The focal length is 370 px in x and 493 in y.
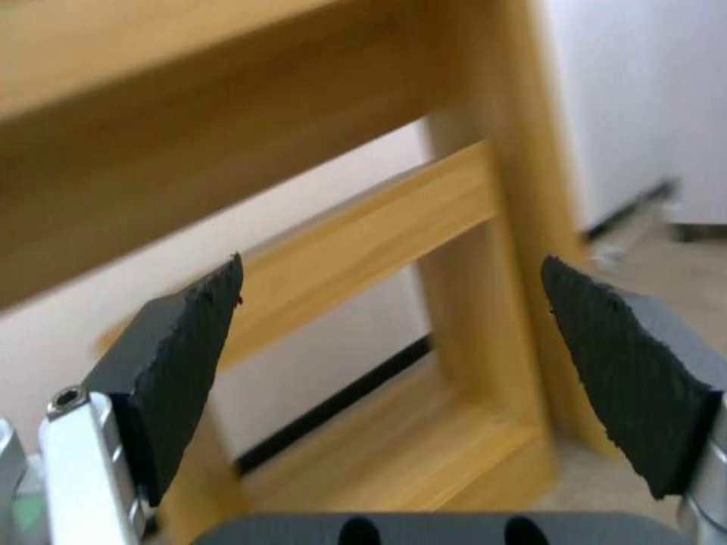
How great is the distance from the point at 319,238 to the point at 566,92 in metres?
1.386

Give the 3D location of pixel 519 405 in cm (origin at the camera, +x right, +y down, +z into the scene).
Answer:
(30.2, 20.4, 71.1)

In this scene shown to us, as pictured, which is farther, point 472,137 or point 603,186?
point 603,186

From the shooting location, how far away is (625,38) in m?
1.565

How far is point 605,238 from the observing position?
1514 millimetres

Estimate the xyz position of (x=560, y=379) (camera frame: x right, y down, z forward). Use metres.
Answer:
(0.396, 0.174, 0.739)

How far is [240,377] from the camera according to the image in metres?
1.137

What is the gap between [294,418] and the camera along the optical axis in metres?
1.193

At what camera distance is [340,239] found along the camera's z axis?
551 millimetres

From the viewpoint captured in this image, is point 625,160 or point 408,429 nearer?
point 408,429

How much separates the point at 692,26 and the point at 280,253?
1309 mm

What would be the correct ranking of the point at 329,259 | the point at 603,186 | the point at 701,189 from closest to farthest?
the point at 329,259 → the point at 701,189 → the point at 603,186

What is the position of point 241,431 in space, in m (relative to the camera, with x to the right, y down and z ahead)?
(-0.395, 0.394, 1.151)

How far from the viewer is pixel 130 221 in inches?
25.85

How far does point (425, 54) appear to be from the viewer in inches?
32.84

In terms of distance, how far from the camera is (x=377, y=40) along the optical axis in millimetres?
781

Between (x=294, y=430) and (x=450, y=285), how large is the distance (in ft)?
2.174

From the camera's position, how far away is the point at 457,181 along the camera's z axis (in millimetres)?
602

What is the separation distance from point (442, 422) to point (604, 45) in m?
1.472

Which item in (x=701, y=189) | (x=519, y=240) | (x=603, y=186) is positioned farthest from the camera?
(x=603, y=186)

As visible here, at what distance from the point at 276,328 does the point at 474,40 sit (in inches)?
21.17

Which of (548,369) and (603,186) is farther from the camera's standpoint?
(603,186)

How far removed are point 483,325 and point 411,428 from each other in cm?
23.6
